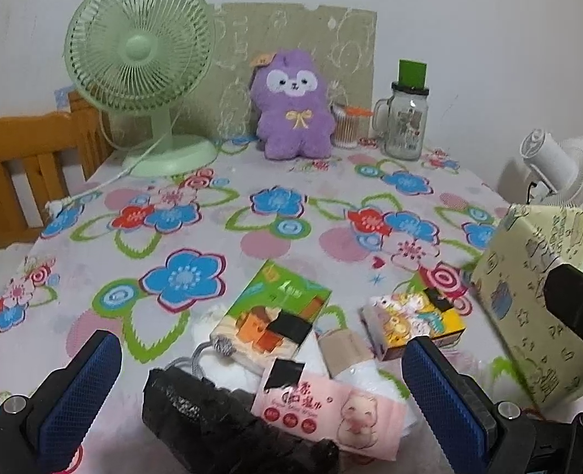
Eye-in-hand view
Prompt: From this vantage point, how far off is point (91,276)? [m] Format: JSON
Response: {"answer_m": 0.303}

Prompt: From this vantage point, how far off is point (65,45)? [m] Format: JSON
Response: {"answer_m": 0.333}

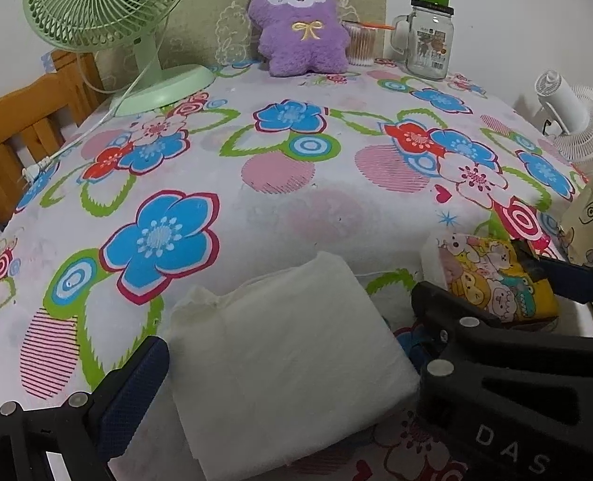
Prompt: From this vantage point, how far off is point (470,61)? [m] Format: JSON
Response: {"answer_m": 0.496}

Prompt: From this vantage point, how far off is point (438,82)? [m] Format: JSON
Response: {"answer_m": 0.393}

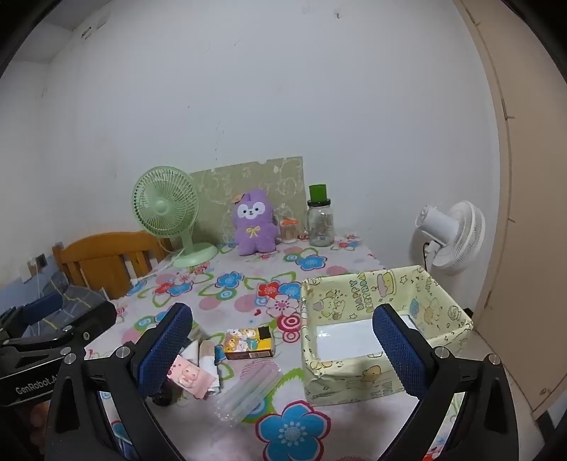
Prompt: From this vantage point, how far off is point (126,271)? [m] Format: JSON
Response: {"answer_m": 0.857}

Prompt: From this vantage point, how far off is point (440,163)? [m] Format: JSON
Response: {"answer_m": 0.698}

